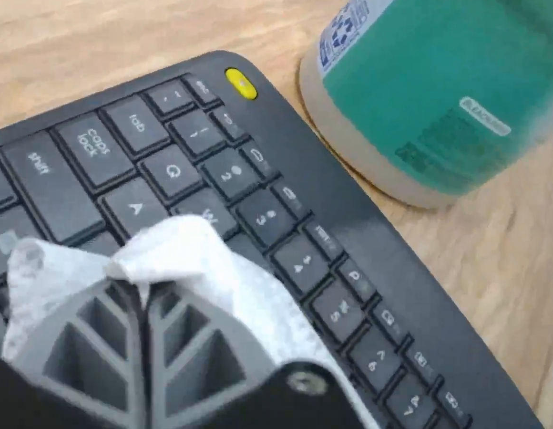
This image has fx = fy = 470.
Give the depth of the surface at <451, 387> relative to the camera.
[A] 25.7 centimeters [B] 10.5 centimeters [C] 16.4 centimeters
C
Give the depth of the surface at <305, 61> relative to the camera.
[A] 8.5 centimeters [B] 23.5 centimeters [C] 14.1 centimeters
B
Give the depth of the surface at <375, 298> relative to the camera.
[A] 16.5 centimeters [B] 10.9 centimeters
A
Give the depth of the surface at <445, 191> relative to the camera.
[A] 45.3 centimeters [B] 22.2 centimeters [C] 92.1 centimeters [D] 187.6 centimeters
B
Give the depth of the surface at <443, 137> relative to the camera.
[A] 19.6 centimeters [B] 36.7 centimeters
A
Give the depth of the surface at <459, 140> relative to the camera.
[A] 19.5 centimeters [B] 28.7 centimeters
A
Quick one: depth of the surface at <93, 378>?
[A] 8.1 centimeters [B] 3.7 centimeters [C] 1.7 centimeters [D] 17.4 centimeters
A
